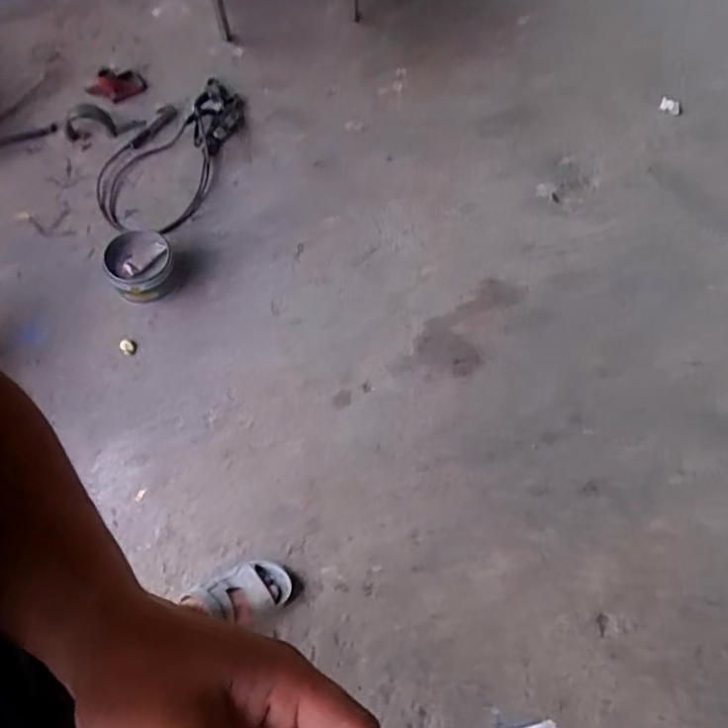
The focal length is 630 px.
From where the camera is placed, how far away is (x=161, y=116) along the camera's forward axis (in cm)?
161.9

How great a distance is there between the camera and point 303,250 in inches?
58.59

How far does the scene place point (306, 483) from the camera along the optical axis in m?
1.299

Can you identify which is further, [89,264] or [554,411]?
[89,264]

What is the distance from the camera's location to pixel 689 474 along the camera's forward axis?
1.301 m

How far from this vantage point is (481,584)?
121.0 centimetres

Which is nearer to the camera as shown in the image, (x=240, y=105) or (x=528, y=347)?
(x=528, y=347)

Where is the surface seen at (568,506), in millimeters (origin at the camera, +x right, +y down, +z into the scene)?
(409, 286, 1258)

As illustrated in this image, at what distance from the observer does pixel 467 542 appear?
1236 mm

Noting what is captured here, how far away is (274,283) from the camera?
144.3 centimetres

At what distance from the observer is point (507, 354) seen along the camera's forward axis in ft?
4.513

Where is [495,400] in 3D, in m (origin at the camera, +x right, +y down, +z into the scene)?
(0.277, 0.076, 1.326)

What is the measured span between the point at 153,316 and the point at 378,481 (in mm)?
623

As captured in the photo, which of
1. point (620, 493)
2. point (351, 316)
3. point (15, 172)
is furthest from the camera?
point (15, 172)

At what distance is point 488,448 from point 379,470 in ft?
0.752

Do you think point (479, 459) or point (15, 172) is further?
point (15, 172)

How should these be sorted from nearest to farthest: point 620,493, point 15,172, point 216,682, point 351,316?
point 216,682
point 620,493
point 351,316
point 15,172

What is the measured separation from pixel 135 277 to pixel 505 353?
0.828 metres

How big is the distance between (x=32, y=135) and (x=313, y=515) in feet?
4.177

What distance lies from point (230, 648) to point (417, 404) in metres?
1.114

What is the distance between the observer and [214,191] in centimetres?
152.6

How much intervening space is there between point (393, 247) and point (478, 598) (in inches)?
30.79

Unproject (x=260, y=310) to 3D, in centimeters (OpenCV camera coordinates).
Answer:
(-23.4, -12.2, 142.3)
